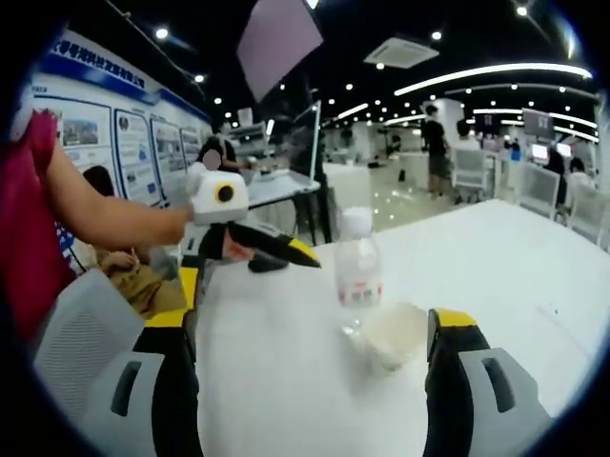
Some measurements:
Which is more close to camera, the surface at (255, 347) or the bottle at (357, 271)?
The bottle at (357, 271).

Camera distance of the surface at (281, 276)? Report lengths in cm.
Approx. 41.9 cm.

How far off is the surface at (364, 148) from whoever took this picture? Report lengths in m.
Approx. 5.144 m.

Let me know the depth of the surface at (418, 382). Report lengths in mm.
Approx. 155 mm.

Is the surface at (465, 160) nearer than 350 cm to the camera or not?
Yes.

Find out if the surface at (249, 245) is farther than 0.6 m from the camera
No.

